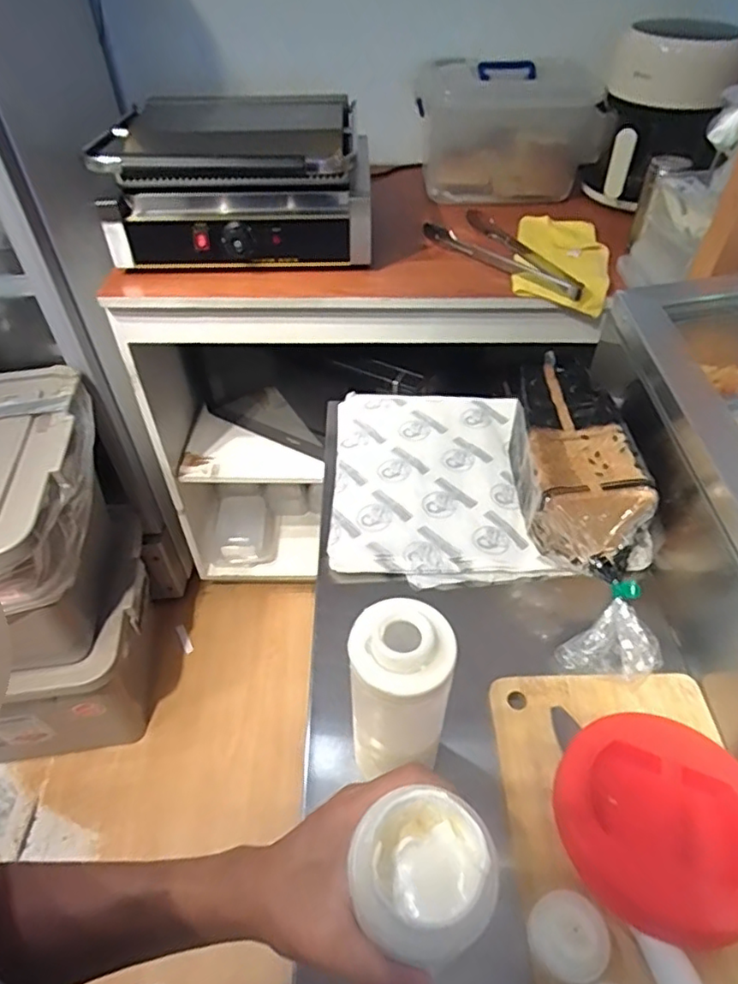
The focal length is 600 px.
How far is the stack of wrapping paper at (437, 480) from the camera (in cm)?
77.7
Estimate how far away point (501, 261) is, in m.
1.026
